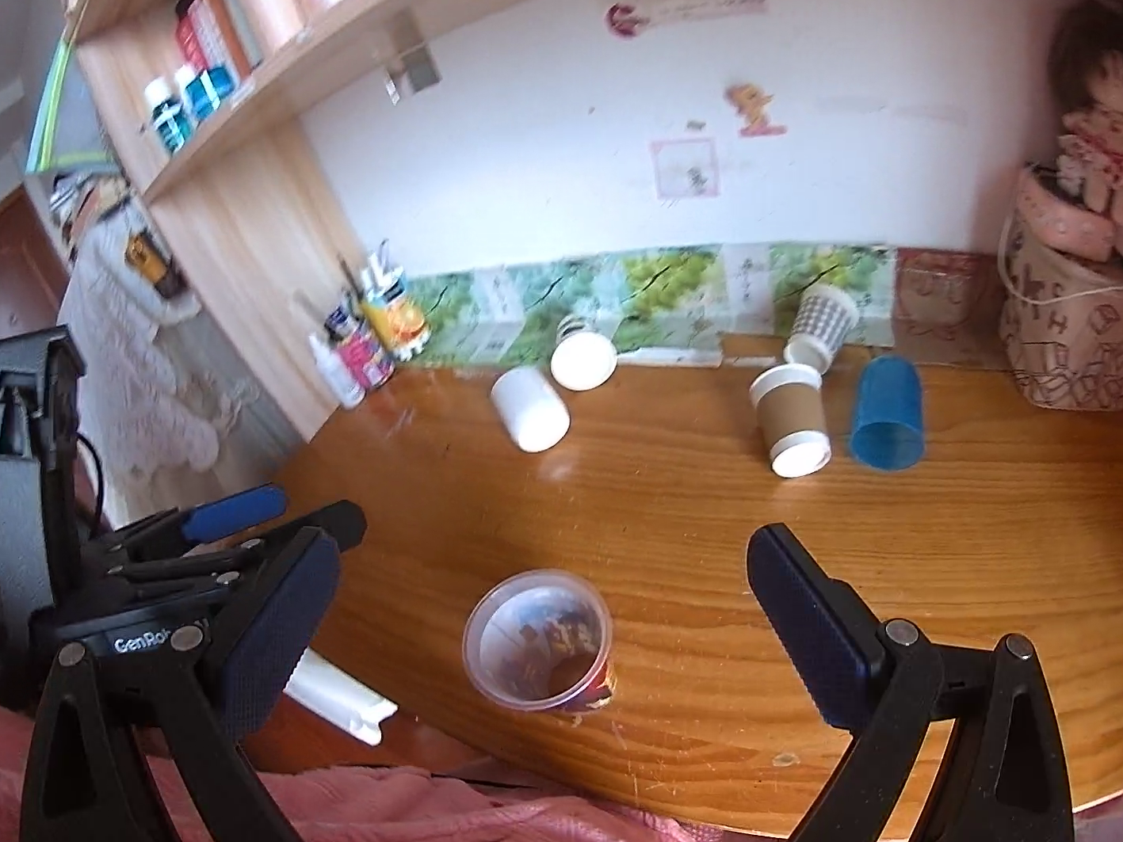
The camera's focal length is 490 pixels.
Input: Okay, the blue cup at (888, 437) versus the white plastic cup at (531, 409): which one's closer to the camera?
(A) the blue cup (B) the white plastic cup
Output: A
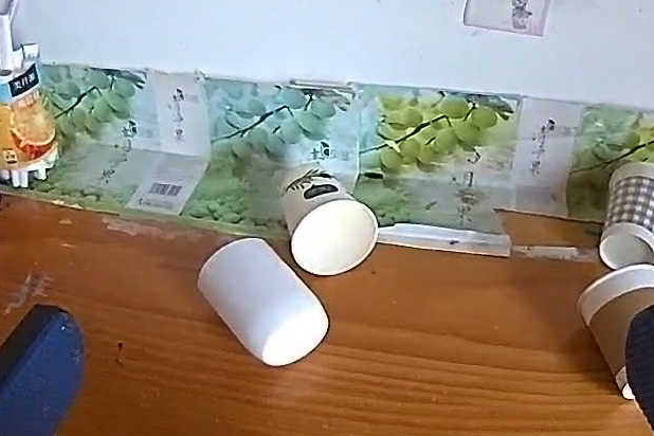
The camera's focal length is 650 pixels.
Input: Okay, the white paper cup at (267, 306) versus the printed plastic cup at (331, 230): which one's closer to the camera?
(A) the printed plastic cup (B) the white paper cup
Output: B
